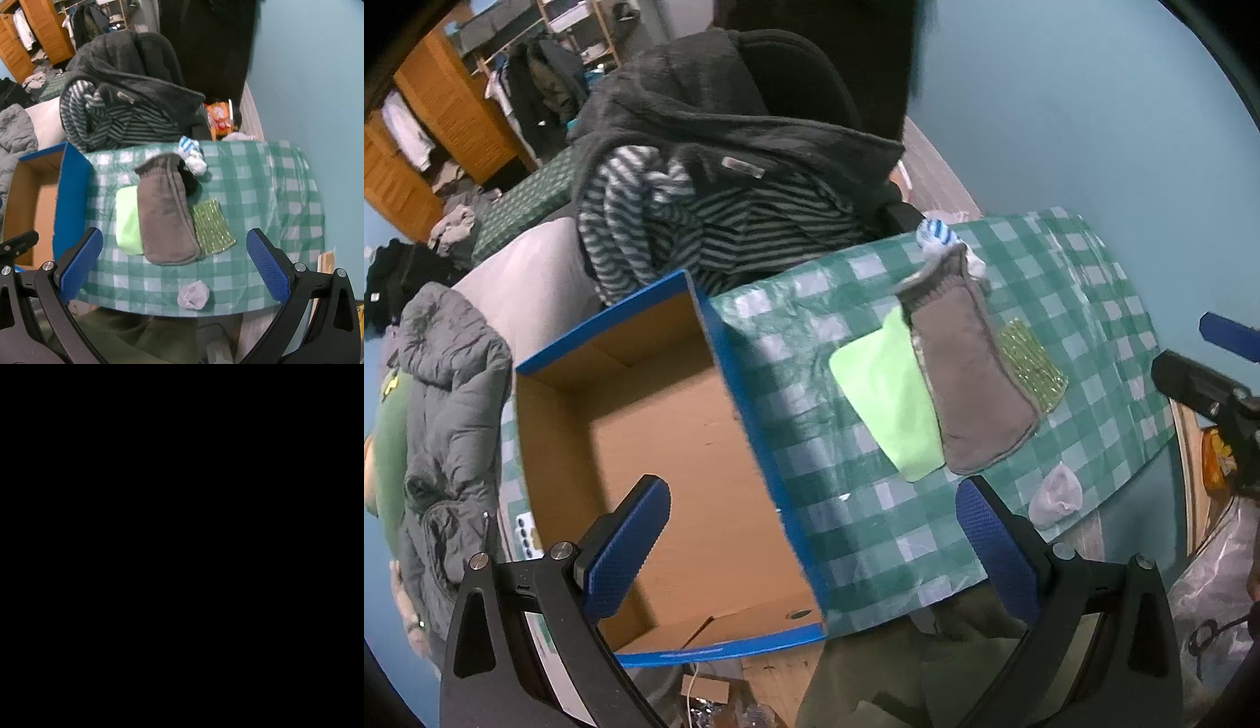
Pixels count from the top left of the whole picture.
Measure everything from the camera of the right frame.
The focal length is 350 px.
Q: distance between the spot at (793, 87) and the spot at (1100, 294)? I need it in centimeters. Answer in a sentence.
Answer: It's about 53 centimetres.
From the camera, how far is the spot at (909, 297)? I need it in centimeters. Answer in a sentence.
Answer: The depth is 28 centimetres.
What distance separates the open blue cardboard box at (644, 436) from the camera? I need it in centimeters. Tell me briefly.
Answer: Around 34 centimetres.
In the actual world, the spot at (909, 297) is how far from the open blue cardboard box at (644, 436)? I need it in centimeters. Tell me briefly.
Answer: Straight line: 30 centimetres.
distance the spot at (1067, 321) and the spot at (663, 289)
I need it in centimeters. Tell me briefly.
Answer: About 46 centimetres apart.
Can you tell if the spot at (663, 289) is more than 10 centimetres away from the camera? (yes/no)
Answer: yes
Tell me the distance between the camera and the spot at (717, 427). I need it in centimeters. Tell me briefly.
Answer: 34 centimetres from the camera.
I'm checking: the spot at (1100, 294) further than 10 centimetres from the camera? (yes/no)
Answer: yes
